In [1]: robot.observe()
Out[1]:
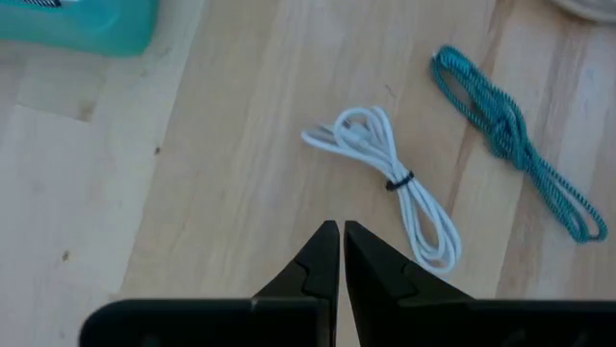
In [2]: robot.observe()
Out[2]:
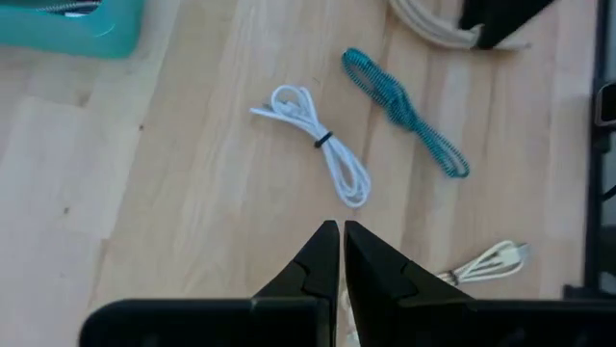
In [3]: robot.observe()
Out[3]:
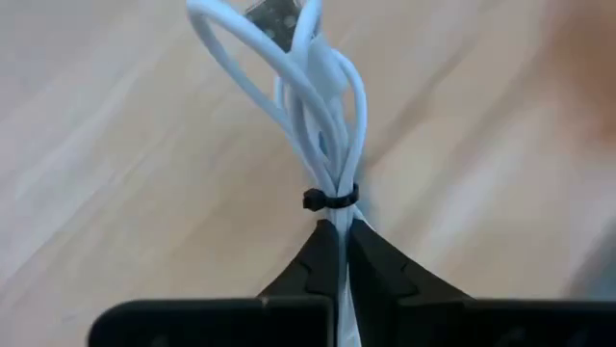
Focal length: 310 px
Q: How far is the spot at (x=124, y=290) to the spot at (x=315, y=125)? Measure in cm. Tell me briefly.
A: Estimated: 13.1 cm.
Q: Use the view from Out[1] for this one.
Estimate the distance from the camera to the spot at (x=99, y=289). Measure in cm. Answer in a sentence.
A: Its depth is about 19.1 cm.
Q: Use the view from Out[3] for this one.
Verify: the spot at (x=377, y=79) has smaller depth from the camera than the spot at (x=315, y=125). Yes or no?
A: No
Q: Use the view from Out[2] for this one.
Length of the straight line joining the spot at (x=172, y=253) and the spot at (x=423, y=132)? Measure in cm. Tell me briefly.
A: 23.9 cm or so.
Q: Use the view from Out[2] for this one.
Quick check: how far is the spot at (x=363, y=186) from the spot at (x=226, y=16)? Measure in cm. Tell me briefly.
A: Around 19.7 cm.
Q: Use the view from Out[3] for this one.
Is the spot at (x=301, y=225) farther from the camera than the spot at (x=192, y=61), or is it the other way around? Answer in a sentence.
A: I think the spot at (x=301, y=225).
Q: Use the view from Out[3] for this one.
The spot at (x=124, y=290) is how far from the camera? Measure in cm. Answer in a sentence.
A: The depth is 15.4 cm.
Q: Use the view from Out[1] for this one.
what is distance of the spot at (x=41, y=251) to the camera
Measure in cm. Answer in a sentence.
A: Its depth is about 19.0 cm.
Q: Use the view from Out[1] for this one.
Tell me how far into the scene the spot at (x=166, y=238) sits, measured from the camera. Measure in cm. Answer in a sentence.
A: That's 19.5 cm.
